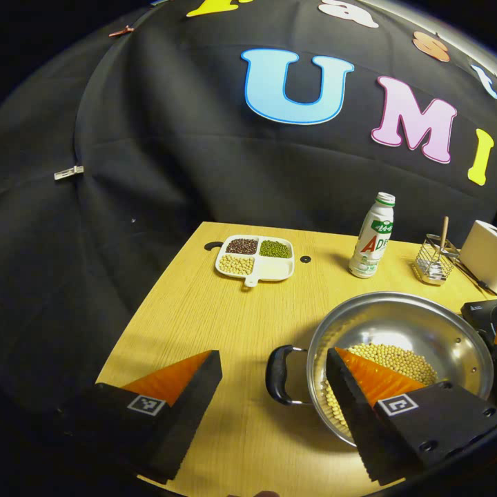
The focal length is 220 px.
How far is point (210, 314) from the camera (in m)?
0.33
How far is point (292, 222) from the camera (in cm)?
70.2
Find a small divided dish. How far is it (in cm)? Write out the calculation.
Pixel: (272, 268)
Edges: (216, 258), (294, 263)
Span in the image = sqrt((294 - 216)^2 + (263 - 258)^2) = 78 px
Real span: about 16.3 cm
Distance from the camera = focal length * real span / span in the image = 220 * 16.3 / 78 = 46.0 cm
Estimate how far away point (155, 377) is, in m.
0.10
